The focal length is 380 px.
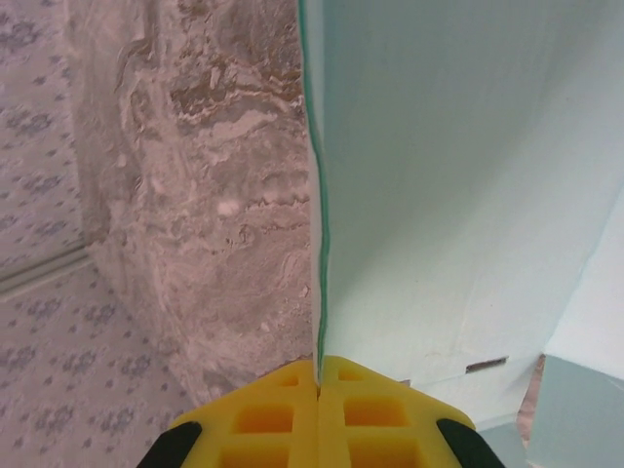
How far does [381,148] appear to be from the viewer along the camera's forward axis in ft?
0.389

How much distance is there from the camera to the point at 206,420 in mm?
64

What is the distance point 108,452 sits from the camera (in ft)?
1.863

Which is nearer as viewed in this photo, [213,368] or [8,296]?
[213,368]

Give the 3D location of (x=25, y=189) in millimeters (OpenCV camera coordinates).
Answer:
(-404, -63, 529)

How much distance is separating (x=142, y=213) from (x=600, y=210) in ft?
1.349

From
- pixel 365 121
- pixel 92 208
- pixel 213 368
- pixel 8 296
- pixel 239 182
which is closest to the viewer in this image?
pixel 365 121

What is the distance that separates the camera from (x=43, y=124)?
18.48 inches

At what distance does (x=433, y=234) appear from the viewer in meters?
0.127

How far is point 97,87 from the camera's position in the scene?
36.8 cm

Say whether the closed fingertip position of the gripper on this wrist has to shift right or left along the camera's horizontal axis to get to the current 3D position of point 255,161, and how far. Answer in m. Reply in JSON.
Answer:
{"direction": "left", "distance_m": 0.039}

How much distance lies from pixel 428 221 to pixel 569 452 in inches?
5.10

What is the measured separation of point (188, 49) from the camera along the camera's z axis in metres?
0.253

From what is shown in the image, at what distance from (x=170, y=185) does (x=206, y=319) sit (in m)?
0.159

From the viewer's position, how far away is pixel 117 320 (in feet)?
2.215

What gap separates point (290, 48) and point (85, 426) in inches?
25.12

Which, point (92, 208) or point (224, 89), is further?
point (92, 208)

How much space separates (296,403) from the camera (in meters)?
0.070

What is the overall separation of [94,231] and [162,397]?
29.4 cm

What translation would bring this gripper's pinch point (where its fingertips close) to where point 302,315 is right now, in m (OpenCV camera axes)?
(-0.009, 0.027, 0.200)

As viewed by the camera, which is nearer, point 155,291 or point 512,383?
point 512,383

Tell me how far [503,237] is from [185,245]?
12.50 inches

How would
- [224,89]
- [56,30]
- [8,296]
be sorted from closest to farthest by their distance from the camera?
[224,89] → [56,30] → [8,296]

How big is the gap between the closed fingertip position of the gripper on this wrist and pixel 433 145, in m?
0.077

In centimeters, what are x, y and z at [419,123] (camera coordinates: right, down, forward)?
(3.2, -3.4, 11.6)

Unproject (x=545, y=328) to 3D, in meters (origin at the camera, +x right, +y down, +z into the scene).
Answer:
(0.094, 0.038, 0.153)

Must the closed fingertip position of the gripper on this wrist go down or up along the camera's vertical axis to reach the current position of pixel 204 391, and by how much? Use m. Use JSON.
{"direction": "down", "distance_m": 0.192}
